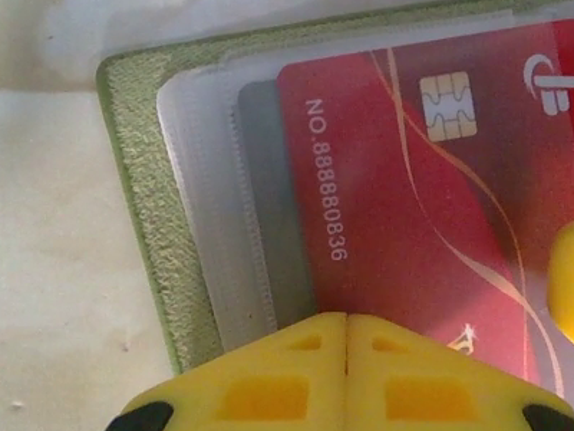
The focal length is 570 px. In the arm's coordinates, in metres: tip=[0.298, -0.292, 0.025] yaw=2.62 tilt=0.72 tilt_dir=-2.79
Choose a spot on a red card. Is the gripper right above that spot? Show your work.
Red card: at (439, 206)
Going straight down, the gripper lands at: (319, 330)
Error right in the image ~ 0.011 m
Error up in the image ~ 0.023 m
Image right, in the arm's axes = (cos(yaw), sin(yaw)) = (cos(2.62), sin(2.62)) = (-0.867, 0.498)
Image up, in the arm's axes = (-sin(yaw), cos(yaw)) = (-0.498, -0.867)
Move = error right * image right + error up * image up = 0.011 * (-0.867, 0.498) + 0.023 * (-0.498, -0.867) = (-0.021, -0.014) m
Target = tip + move = (0.298, -0.292) + (-0.021, -0.014) = (0.277, -0.306) m
Distance to move = sqrt((-0.021)**2 + (-0.014)**2) = 0.025 m
Lined up (within 0.02 m)? 0.025 >= 0.02, so no
